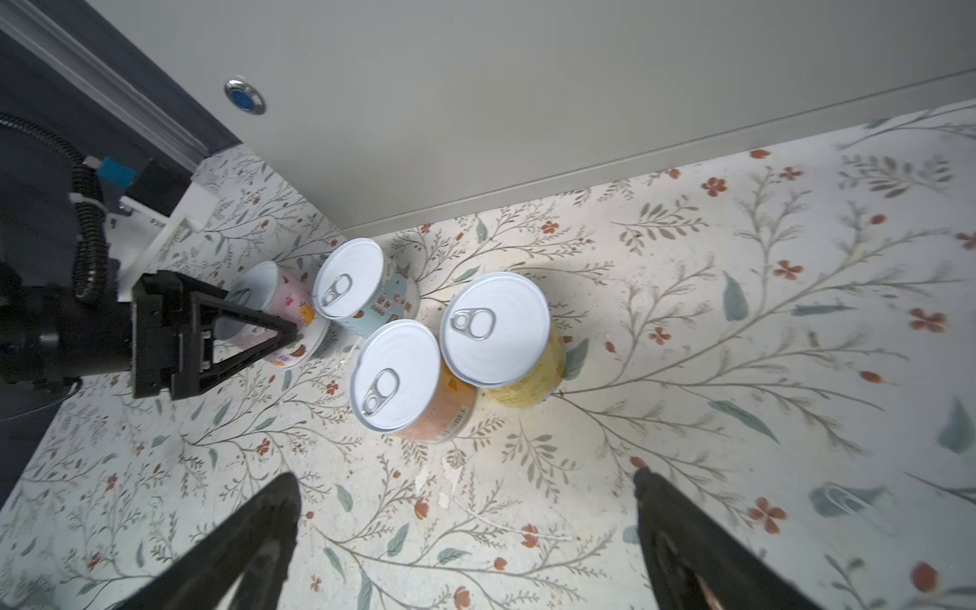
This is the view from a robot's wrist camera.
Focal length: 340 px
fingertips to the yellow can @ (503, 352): 12.3 cm.
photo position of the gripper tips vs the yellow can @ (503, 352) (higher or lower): Lower.
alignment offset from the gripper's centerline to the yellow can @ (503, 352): 2.3 cm right; 3.8 cm down.
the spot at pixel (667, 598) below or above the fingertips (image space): Below.
